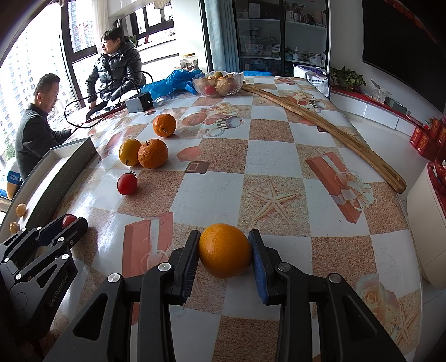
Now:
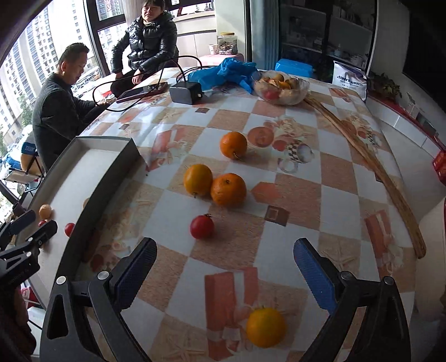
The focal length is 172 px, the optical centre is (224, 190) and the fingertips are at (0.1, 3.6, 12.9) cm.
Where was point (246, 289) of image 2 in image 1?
[160, 234]
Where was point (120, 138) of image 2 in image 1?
[81, 140]
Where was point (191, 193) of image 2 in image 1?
[126, 163]
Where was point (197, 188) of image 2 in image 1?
[128, 155]
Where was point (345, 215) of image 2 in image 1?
[277, 158]
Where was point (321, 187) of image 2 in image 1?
[248, 141]
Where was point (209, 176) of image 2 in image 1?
[137, 145]
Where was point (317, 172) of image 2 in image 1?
[245, 132]
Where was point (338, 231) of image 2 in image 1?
[268, 172]
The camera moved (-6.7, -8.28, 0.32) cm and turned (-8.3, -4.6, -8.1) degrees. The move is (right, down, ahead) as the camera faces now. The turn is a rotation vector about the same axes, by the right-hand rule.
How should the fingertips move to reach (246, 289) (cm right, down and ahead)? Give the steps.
In image 1: (160, 234)
Lens distortion: too large to triangulate
Estimated depth: about 14.1 cm
Right of the camera: about 2.0 cm
Down from the camera: about 9.3 cm
Offset = (right, down, depth) - fingertips = (2.0, 9.3, 14.1) - (0.1, 3.6, 12.9) = (1.9, 5.7, 1.2) cm
Between the fingers? no
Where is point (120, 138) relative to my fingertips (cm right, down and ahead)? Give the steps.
In image 1: (81, 140)
Lens distortion: too large to triangulate
Estimated depth: about 23.1 cm
Right of the camera: about -16.8 cm
Down from the camera: about -8.3 cm
Offset = (right, down, depth) - fingertips = (-16.8, -8.3, 23.1) - (0.1, 3.6, 12.9) = (-16.9, -11.9, 10.2) cm
Between the fingers? no
